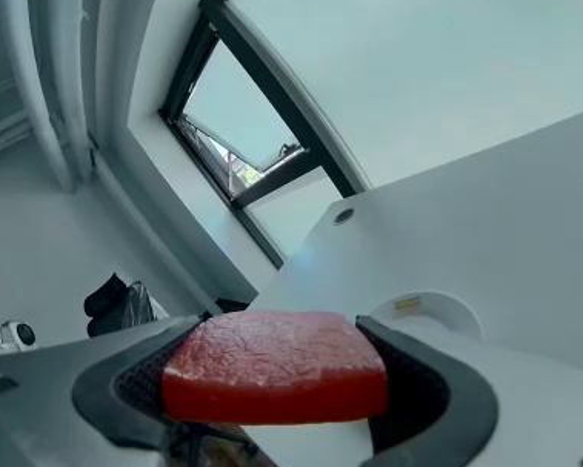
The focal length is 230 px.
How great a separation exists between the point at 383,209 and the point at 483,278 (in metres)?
0.295

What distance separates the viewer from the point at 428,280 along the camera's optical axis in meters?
0.287

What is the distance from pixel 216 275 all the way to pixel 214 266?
0.699ft

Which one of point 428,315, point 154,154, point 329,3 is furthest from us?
point 154,154

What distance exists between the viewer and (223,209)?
1.583 m

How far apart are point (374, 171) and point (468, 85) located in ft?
1.643

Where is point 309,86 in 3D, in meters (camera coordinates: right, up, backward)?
(0.086, 0.608, -0.850)

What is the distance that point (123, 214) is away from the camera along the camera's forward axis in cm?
195.5

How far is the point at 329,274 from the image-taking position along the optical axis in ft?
1.463

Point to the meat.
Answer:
(273,370)

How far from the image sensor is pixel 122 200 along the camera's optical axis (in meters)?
1.635

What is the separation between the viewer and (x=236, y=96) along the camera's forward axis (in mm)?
1173

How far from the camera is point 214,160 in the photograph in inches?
61.37

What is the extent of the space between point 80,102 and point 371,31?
1507 millimetres

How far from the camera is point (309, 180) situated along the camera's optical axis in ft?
3.793

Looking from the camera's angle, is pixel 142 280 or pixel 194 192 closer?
pixel 194 192

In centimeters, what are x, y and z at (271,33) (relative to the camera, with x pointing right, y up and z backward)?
(-7.0, 82.9, -74.9)

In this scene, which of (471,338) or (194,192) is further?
(194,192)
